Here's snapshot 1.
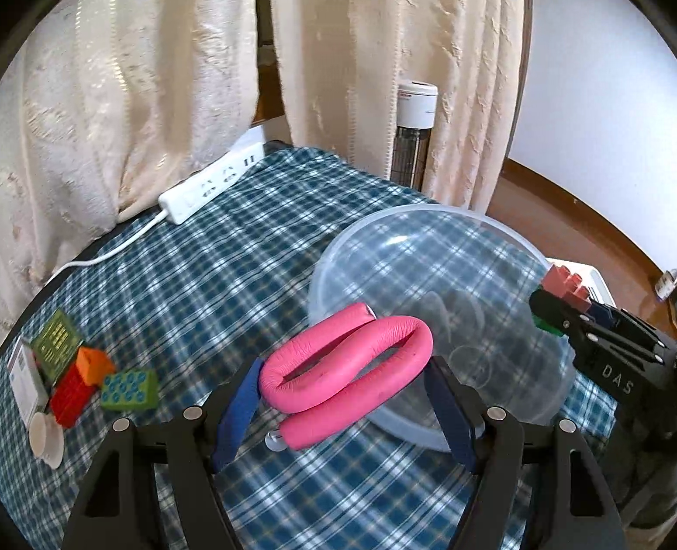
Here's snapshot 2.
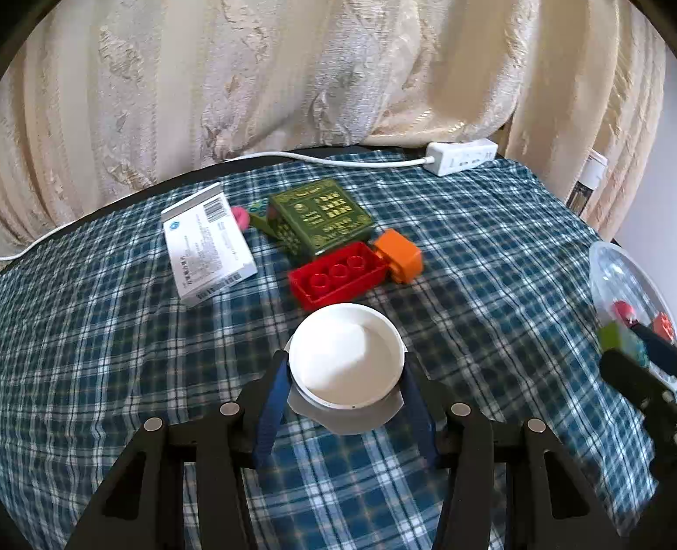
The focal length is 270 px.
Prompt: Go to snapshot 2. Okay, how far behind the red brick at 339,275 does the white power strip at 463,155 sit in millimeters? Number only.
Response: 158

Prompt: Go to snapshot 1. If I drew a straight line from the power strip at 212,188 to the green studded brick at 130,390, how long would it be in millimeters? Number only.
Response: 289

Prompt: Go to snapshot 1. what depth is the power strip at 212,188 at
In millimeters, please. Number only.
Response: 344

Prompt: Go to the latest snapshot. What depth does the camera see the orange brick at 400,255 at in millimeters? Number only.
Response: 189

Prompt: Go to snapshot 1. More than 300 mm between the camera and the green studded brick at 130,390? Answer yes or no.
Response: No.

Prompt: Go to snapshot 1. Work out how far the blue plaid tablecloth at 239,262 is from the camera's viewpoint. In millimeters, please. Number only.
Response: 260

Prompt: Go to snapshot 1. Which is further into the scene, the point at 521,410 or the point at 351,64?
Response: point at 351,64

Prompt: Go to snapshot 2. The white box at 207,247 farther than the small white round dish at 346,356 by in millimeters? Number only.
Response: 79

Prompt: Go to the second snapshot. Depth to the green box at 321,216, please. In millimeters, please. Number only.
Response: 206

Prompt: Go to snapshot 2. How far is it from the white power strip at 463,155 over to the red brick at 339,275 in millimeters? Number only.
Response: 309

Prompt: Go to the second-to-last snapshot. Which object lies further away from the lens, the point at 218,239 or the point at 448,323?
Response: point at 218,239

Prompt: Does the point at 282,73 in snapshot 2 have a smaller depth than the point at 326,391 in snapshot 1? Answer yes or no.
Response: No.

